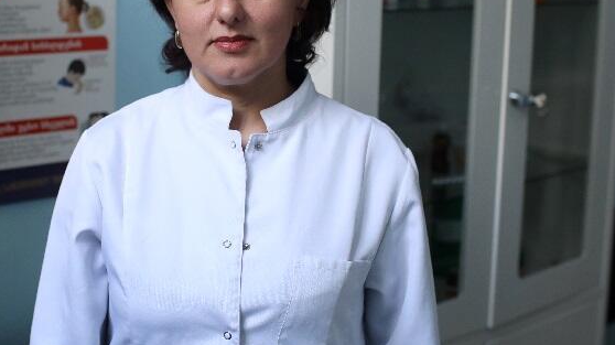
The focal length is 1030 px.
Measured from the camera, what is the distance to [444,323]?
2.23 m

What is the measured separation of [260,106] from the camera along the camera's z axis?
139cm

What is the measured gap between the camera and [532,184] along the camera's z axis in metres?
2.48

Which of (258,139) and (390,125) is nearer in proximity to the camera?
(258,139)

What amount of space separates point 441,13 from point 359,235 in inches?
34.9

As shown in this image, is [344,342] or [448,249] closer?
[344,342]

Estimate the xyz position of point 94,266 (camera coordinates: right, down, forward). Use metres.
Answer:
(-0.28, 0.13, 1.36)

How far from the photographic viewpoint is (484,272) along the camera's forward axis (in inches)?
91.3

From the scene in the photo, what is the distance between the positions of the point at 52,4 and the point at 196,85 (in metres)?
0.61

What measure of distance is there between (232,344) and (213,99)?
32 centimetres

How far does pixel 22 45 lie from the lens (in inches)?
72.5

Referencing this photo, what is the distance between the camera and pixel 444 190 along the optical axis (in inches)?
89.1

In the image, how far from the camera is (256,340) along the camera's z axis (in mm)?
1315

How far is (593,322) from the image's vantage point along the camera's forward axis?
2750mm

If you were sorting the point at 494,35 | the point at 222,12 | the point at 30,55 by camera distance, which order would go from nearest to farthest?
the point at 222,12 → the point at 30,55 → the point at 494,35

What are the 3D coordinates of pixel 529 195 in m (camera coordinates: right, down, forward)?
(0.52, 0.05, 2.48)

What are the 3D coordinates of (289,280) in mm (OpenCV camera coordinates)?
(-24, 136, 1313)

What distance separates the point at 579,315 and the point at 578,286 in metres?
0.08

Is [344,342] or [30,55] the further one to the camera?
[30,55]

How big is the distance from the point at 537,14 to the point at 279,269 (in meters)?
1.26

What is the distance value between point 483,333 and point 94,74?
1.05m

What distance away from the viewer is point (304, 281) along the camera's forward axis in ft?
4.32

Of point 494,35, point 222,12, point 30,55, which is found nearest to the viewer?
point 222,12
